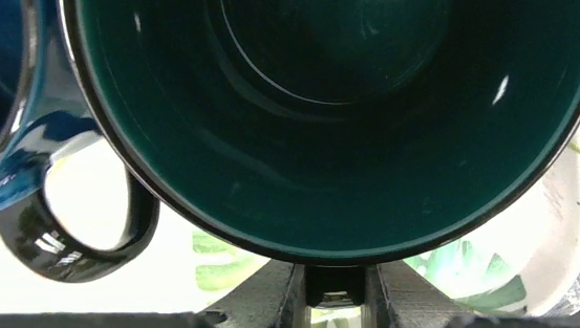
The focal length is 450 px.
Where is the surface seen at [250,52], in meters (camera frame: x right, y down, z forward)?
(-0.011, -0.033, 0.137)

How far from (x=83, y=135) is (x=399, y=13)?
0.306 ft

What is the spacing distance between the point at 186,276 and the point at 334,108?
0.341 ft

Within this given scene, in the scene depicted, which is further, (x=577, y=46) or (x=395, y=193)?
(x=395, y=193)

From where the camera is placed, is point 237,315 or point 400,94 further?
point 400,94

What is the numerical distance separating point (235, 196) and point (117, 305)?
0.136m

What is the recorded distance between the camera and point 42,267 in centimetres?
11.1

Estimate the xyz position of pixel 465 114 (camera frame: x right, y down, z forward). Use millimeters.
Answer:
(43, -12, 108)

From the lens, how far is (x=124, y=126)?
0.276ft

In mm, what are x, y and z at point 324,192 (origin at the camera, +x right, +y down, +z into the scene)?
(8, 7, 106)

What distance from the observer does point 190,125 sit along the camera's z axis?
103 millimetres

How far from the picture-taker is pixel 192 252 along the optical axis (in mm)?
193

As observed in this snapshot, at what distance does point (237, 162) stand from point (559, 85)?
70mm

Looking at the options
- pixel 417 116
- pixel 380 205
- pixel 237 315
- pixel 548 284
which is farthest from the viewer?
pixel 548 284

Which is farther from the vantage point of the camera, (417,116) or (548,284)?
(548,284)

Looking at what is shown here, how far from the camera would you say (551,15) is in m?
0.087

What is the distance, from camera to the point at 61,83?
0.098 meters

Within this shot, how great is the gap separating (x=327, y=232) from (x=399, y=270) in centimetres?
1.8

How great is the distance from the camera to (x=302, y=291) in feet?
0.298

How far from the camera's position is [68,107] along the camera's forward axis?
10.6 centimetres

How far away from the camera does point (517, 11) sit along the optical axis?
98mm

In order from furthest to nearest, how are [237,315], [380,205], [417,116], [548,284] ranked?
[548,284] > [417,116] > [380,205] > [237,315]

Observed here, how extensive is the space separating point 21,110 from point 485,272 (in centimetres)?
16.4
